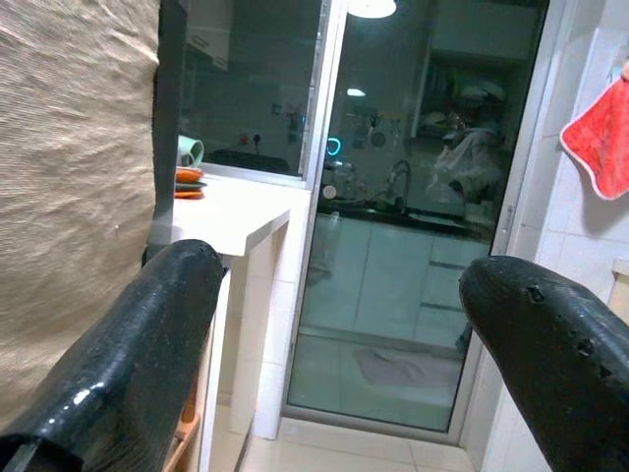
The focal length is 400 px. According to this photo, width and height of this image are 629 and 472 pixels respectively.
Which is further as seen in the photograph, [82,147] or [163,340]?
[82,147]

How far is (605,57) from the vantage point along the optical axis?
2.935ft

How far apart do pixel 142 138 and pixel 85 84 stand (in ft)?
0.285

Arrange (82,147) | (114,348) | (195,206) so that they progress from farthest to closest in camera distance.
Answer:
(195,206)
(82,147)
(114,348)

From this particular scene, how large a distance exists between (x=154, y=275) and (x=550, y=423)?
78mm

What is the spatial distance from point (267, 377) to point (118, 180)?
0.910 meters

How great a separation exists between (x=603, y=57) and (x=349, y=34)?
1.995 feet

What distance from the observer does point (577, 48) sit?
0.926m

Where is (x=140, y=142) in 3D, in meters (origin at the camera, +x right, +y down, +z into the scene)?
(-0.166, -0.086, 0.378)

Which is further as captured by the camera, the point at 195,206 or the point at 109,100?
the point at 195,206

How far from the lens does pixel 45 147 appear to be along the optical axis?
268 millimetres

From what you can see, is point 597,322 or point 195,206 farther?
point 195,206

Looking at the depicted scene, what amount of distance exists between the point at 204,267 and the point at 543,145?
1.102 meters

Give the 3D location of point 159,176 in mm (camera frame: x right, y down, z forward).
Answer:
(-165, -60, 426)

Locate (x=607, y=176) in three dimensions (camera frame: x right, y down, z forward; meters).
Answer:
(0.662, -0.125, 0.884)

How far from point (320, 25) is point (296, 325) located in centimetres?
84.5

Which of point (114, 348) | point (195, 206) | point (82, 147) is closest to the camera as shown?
point (114, 348)

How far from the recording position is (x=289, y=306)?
111.0 centimetres

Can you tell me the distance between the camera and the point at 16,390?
277mm

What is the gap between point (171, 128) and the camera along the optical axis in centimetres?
43.8

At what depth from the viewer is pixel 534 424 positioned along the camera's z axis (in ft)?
0.249

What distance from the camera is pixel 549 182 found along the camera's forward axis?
3.153 feet

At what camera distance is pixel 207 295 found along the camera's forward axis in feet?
0.304
